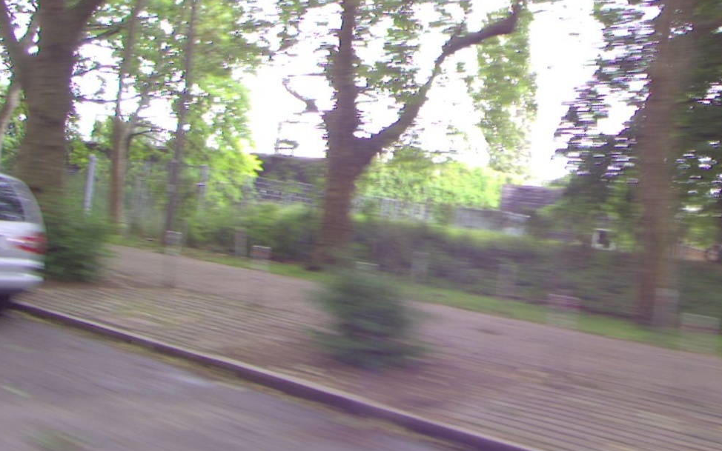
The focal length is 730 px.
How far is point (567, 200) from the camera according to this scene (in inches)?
799

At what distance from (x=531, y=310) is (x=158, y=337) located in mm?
8136

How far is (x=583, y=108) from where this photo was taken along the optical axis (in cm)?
2291

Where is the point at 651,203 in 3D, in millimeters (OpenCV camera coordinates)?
(5369, -402, 12955)

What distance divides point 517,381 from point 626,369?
201 centimetres

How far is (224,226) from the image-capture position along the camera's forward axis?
22.1m

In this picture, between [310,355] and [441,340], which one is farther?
[441,340]

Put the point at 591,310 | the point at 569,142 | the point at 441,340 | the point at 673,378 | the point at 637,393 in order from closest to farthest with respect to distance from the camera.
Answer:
1. the point at 637,393
2. the point at 673,378
3. the point at 441,340
4. the point at 591,310
5. the point at 569,142

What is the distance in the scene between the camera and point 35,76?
1258cm

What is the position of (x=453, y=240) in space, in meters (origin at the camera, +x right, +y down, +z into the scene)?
(2.75, 0.41, 21.45)

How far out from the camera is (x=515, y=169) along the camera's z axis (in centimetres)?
7147

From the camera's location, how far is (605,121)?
913 inches

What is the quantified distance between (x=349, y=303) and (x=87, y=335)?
3207 millimetres

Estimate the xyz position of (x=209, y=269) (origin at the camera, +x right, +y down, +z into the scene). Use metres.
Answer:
(-3.28, 0.95, 16.78)

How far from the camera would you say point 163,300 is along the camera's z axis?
11.6 m

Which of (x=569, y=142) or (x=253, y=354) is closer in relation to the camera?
(x=253, y=354)

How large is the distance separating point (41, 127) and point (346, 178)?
723 cm

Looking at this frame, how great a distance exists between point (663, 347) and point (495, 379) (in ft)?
15.7

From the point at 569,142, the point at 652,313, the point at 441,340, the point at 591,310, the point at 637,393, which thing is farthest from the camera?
the point at 569,142

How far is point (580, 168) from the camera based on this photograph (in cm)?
1925

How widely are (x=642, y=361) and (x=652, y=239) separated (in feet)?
12.1

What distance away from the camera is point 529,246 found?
19.3 meters

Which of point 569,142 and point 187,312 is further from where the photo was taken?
point 569,142
